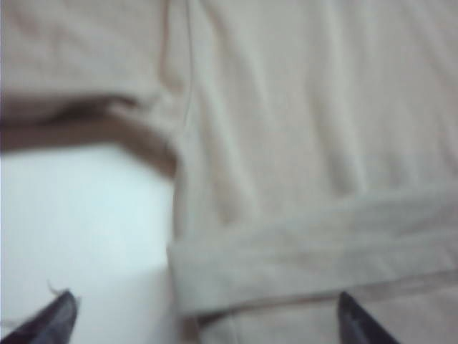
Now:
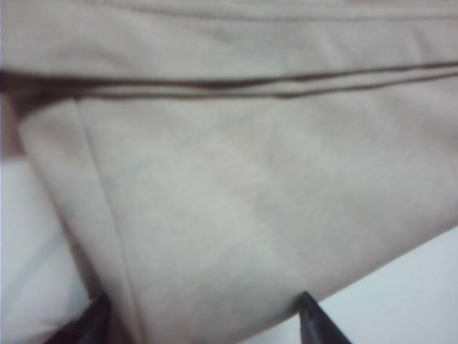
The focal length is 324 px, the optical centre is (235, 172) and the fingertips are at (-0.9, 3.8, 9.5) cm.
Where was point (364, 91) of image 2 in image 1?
[414, 291]
